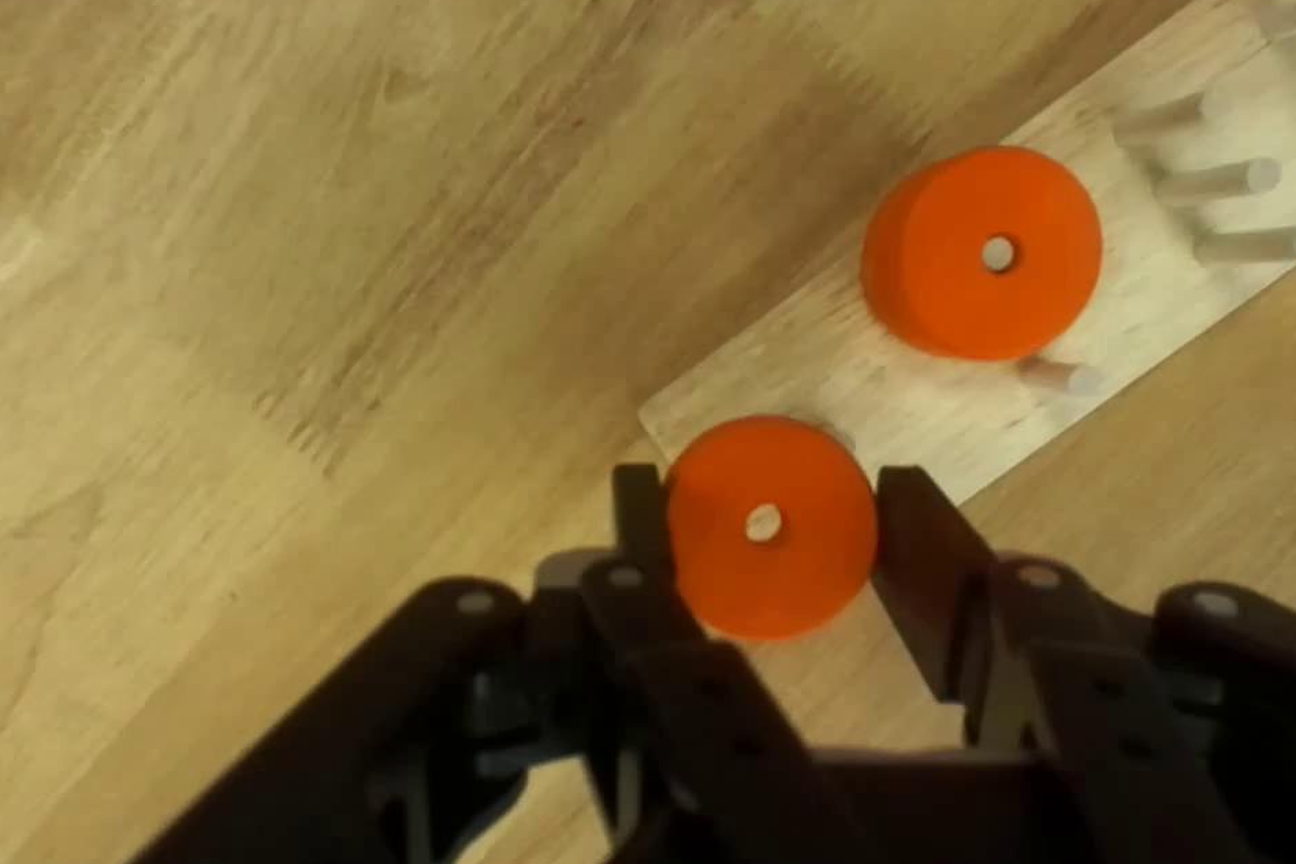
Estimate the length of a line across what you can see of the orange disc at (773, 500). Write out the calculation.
Physical size ≈ 3.5 cm
Endpoints: (773, 416), (773, 640)
Apparent size = 640 − 416 = 224 px
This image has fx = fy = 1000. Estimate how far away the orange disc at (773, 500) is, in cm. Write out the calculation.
Depth = focal length × physical size ÷ apparent size = 1000 × 3.5 ÷ 224 = 15.6 cm
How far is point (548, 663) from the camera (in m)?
0.117
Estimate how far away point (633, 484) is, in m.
0.155
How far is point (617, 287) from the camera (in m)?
0.204
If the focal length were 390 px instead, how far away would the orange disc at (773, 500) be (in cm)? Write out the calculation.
Depth = focal length × physical size ÷ apparent size = 390 × 3.5 ÷ 224 = 6.1 cm
